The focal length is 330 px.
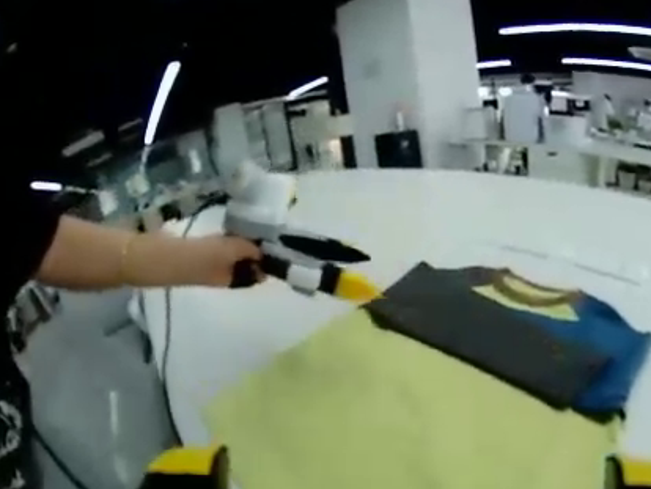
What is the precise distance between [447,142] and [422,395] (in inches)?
122.51

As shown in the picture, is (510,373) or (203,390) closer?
(510,373)

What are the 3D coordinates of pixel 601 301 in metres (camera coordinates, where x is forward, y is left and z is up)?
(0.309, -0.345, -0.061)

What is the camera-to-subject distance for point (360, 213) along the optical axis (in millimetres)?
897

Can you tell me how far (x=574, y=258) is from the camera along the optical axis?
0.432 meters

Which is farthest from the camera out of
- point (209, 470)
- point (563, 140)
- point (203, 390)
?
point (563, 140)

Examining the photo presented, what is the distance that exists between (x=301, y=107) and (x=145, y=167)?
2884 millimetres

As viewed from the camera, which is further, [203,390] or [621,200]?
[621,200]

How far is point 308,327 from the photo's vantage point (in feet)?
1.400

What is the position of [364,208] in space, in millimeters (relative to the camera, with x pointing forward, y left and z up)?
(943, -107, 103)

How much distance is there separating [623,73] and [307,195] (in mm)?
6069

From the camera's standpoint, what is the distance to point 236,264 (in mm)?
350

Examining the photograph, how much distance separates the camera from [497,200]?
0.780 metres

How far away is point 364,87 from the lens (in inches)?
128.85

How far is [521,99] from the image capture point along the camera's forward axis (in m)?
2.024

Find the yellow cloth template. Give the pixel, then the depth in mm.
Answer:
(412, 488), 186 mm

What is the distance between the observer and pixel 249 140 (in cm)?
573.6

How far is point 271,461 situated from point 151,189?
229.27 inches
